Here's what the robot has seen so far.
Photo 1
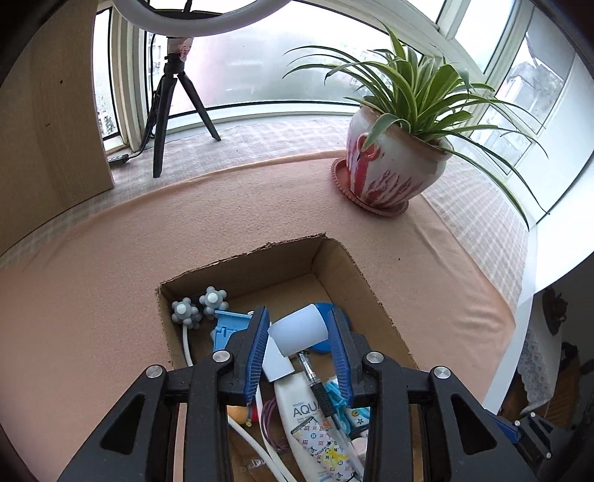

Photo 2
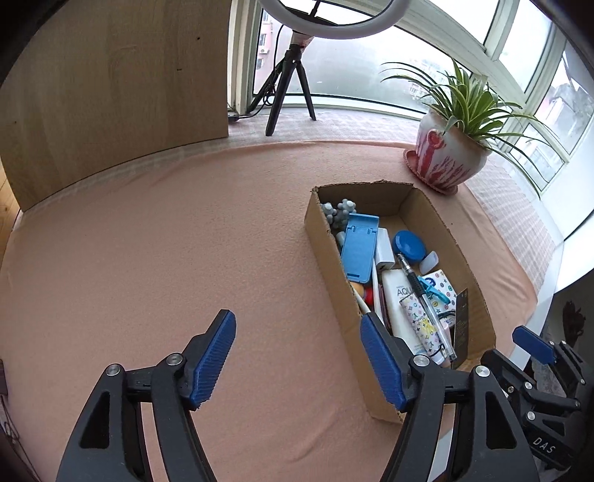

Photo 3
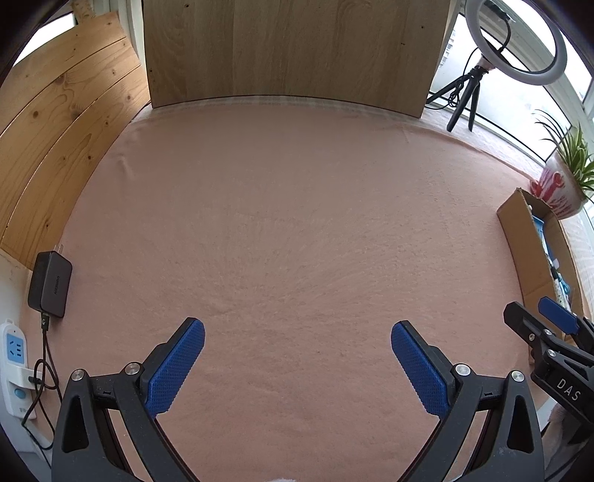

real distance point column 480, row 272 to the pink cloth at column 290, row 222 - 0.235 meters.
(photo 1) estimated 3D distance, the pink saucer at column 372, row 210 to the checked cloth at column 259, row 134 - 0.278 meters.
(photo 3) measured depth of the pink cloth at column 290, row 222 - 0.217 meters.
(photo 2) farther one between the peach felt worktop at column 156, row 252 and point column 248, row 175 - Point column 248, row 175.
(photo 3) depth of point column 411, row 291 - 0.195 meters.
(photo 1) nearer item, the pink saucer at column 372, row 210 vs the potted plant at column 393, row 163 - The potted plant.
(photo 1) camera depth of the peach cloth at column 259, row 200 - 0.311 meters.
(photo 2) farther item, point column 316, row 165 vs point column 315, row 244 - Point column 316, row 165.
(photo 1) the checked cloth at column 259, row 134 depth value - 0.421 meters.
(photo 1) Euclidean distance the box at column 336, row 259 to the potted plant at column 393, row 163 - 0.150 meters.
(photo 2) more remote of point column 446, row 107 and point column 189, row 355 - Point column 446, row 107.
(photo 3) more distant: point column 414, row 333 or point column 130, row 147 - Point column 130, row 147.
